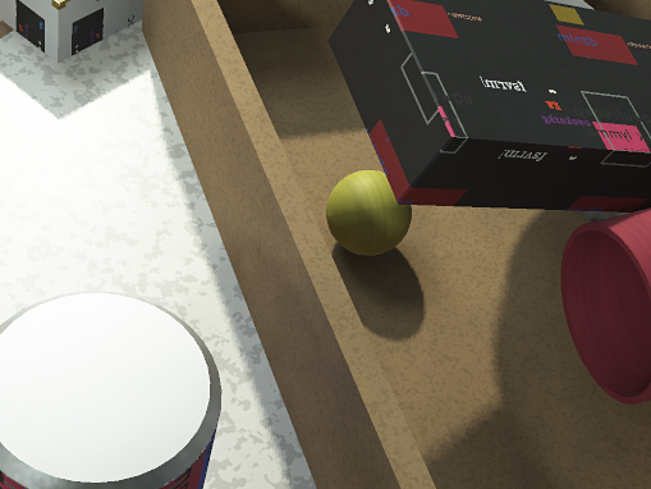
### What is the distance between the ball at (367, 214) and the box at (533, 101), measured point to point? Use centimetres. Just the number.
10.2

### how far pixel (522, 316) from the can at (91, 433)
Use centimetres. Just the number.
25.9

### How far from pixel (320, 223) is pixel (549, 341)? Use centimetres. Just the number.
12.1

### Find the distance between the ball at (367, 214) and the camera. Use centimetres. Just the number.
49.7

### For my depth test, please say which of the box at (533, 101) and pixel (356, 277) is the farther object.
pixel (356, 277)

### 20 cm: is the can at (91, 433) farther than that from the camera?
yep

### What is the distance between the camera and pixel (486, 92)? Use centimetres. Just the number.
41.5

